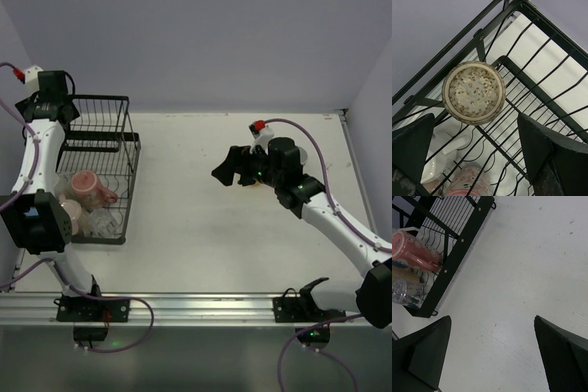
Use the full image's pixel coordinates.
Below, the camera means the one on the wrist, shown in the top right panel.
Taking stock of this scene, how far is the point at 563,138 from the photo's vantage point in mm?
82

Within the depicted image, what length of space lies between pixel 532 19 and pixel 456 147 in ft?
0.785

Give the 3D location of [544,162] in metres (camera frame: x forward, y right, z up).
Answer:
(0.081, 0.028, -0.033)

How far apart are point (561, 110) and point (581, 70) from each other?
0.135m

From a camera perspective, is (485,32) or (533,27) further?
(533,27)

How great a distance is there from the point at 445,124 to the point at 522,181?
0.220m

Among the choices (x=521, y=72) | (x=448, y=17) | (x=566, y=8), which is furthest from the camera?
(x=566, y=8)

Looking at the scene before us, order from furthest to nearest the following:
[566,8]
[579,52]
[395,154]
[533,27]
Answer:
[533,27]
[566,8]
[579,52]
[395,154]

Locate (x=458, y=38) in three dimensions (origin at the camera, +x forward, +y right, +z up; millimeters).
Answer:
(128, -26, 48)

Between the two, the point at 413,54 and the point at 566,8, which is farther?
the point at 566,8

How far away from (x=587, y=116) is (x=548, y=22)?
12.68 inches

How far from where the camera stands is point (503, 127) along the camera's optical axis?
1.245 ft

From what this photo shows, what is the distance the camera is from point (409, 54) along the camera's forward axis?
0.851 feet

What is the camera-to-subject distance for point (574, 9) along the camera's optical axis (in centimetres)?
36.9

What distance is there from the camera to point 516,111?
0.386m

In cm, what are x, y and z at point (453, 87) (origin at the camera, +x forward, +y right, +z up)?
(16.0, -3.7, 1.1)

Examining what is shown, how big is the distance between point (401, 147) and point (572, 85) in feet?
1.347

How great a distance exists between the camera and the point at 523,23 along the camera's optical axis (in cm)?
43.4

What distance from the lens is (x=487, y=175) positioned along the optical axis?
0.361m

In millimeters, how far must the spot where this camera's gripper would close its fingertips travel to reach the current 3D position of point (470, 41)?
84

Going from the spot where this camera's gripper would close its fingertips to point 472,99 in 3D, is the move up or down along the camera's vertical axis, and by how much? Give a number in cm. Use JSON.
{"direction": "up", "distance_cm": 2.4}

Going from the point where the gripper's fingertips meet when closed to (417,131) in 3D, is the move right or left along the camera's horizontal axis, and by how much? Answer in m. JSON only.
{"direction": "left", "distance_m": 0.040}

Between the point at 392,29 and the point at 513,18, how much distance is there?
0.331 metres

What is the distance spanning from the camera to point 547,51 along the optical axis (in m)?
0.419

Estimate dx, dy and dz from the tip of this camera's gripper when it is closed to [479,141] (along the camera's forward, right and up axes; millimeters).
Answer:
(222, -11, -77)

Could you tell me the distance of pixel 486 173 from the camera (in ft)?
1.184
